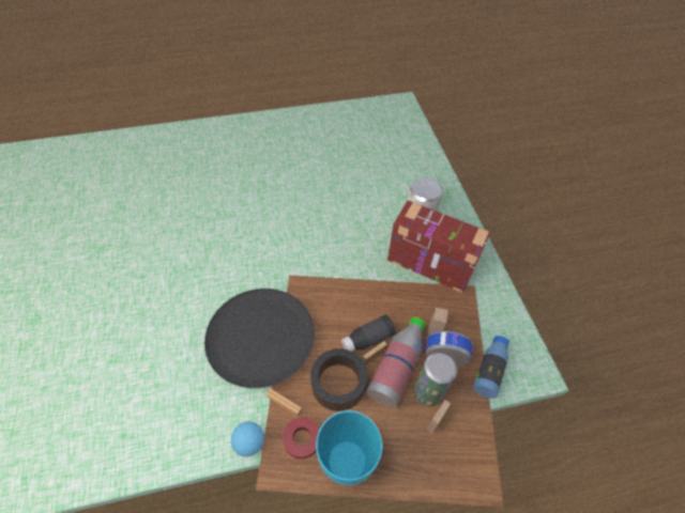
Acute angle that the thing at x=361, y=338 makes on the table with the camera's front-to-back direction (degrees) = 61
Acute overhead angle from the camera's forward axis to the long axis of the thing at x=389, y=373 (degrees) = 26
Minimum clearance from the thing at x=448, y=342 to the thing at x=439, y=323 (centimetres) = 1.3
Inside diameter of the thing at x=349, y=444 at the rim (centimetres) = 9.7
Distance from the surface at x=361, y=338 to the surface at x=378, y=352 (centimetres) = 4.2
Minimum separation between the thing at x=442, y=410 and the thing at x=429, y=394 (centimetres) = 1.0
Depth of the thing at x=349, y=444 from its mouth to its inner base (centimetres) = 12.1
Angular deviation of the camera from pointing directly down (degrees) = 35
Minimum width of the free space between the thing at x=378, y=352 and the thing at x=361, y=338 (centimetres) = 0.9
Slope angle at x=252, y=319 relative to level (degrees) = 0
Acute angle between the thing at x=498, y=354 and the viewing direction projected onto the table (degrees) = 25
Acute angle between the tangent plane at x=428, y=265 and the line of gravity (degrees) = 0
